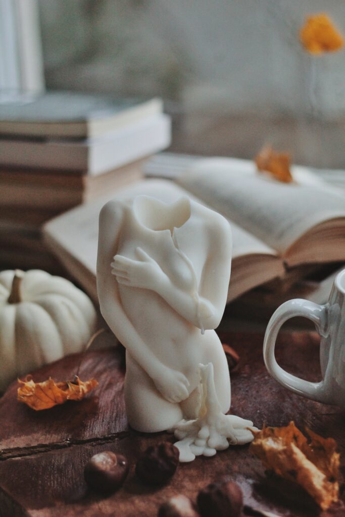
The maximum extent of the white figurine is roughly 10.5 cm.
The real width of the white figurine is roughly 5.7 cm.
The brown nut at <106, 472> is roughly 2.0 cm across.
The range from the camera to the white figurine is 42.8 cm.
